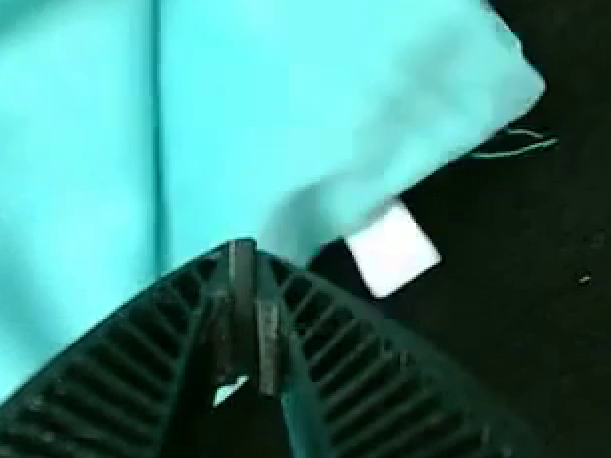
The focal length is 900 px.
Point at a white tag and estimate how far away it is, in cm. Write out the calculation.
Position in the image: (399, 249)
Opposite edges: (358, 271), (421, 229)
Apparent size = sqrt((421 - 358)^2 + (271 - 229)^2) = 76 px
Physical size ≈ 1.5 cm
Depth = focal length * physical size / apparent size = 900 * 1.5 / 76 = 17.8 cm
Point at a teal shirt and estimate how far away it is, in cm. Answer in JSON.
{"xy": [12, 20], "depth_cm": 15.7}
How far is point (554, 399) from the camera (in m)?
0.195
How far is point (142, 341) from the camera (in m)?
0.107
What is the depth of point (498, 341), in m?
0.190
